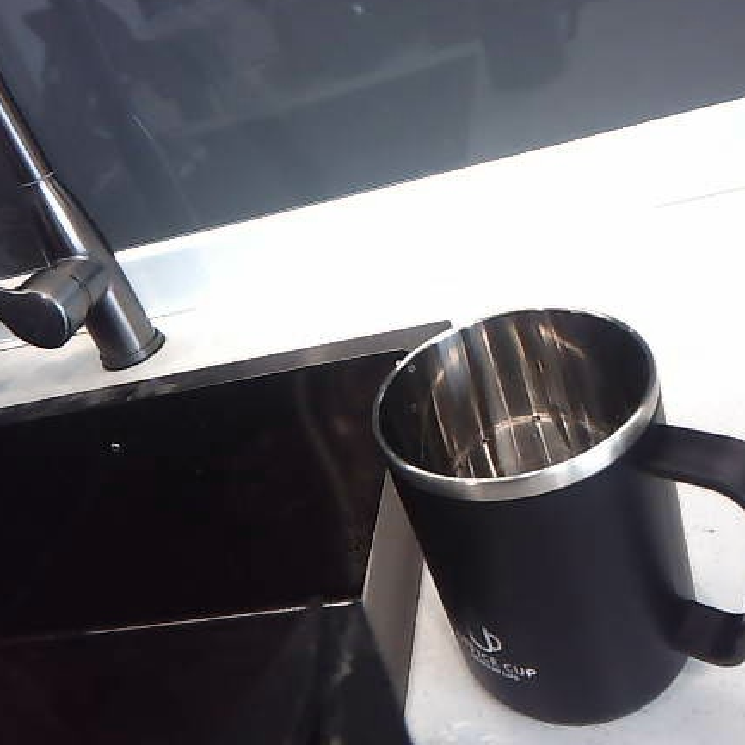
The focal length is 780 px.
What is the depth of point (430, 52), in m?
0.530
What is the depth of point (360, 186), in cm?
58.6
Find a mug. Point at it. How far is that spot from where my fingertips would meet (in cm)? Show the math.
Where the fingertips would meet: pixel (339, 634), depth: about 9.6 cm
Mug: pixel (547, 513), depth: about 20.0 cm
Forward = object depth - fingertip depth = 20.0 - 9.6 = 10.4 cm
Right of the fingertips: about 4.4 cm
Down from the fingertips: about 1.0 cm
Straight-line distance = sqrt(forward^2 + right^2 + down^2) = sqrt(10.4^2 + 4.4^2 + 1.0^2) = 11.3 cm
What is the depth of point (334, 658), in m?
0.089
